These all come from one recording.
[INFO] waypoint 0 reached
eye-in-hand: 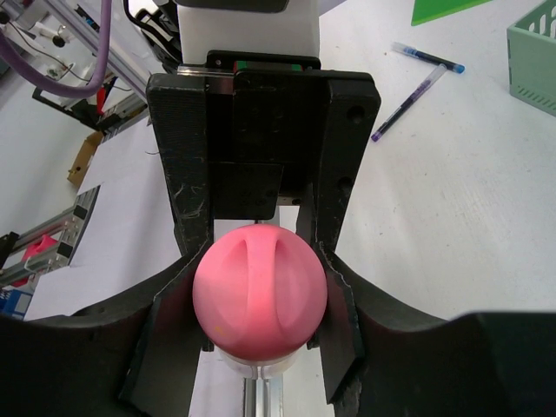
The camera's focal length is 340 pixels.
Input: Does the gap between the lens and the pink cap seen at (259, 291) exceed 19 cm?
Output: no
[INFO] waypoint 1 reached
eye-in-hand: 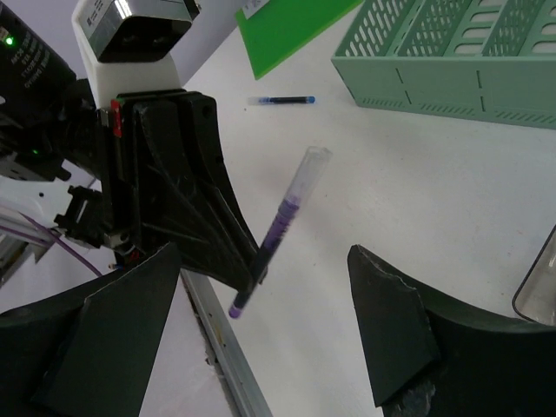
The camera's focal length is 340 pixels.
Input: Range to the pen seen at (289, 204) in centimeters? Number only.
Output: 17.3
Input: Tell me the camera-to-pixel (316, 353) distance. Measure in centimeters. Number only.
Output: 35.4
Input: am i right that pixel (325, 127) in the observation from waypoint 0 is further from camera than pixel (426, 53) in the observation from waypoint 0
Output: no
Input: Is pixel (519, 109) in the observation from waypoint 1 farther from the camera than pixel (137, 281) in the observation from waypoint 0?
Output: no
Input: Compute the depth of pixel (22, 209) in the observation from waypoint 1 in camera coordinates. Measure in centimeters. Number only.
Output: 45.6
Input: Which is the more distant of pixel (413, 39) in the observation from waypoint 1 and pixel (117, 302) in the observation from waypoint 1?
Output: pixel (413, 39) in the observation from waypoint 1
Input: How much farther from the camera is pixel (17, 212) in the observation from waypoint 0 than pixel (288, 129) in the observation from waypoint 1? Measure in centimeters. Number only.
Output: 179.4
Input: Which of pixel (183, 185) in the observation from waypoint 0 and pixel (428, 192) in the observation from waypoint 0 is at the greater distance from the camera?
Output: pixel (428, 192) in the observation from waypoint 0
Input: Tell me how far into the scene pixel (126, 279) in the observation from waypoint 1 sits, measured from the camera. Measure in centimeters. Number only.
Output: 9.8
